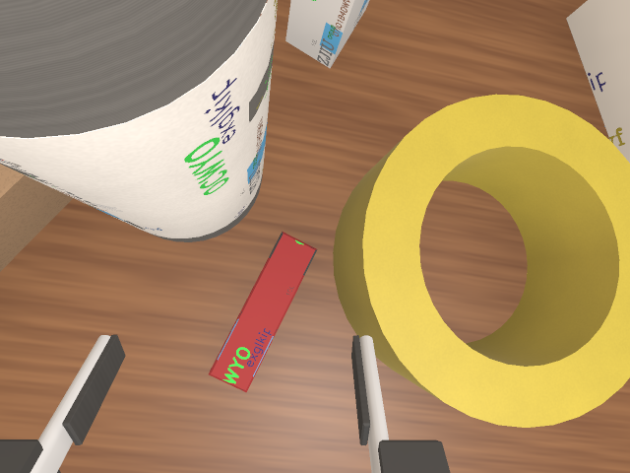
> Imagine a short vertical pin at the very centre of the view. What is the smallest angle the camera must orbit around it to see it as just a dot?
11°.
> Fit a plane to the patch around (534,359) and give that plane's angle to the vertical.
0°.
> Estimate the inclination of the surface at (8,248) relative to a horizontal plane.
90°.
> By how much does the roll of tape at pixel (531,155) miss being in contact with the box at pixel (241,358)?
0.9 cm.
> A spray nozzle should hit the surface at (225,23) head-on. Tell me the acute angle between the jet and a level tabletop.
0°.
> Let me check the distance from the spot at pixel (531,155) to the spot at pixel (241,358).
13.3 cm.
